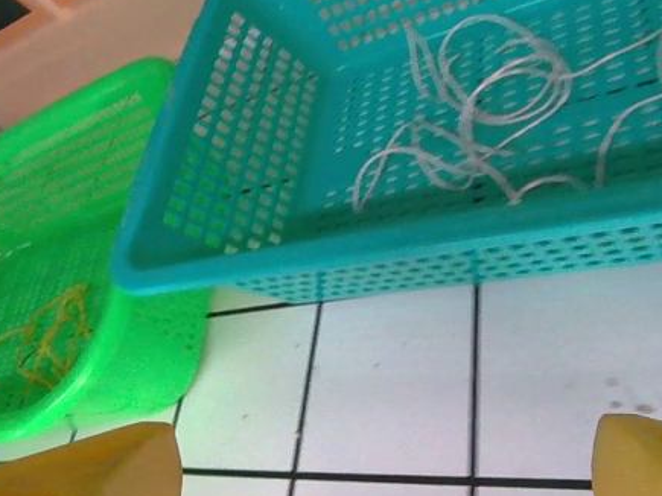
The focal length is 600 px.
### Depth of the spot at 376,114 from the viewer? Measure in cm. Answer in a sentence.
Along the camera's viewing axis, the spot at 376,114 is 41.1 centimetres out.

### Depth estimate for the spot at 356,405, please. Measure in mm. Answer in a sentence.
The range from the camera to the spot at 356,405 is 318 millimetres.

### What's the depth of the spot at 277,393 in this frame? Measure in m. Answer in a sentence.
Relative to the camera, the spot at 277,393 sits at a depth of 0.351 metres.

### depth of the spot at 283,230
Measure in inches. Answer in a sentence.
The z-distance from the camera to the spot at 283,230 is 15.3 inches.

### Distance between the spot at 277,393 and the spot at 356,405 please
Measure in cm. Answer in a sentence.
The direct distance between the spot at 277,393 and the spot at 356,405 works out to 5.6 centimetres.

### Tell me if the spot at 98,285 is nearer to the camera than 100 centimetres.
Yep.

